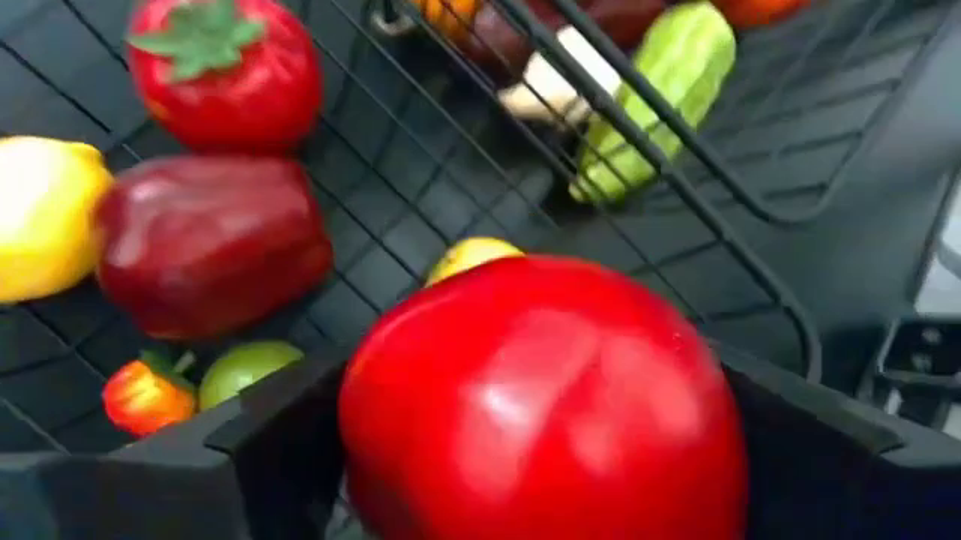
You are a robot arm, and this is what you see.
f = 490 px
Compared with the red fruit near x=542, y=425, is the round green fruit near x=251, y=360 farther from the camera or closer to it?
Farther

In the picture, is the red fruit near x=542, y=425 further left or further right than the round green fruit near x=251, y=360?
Right

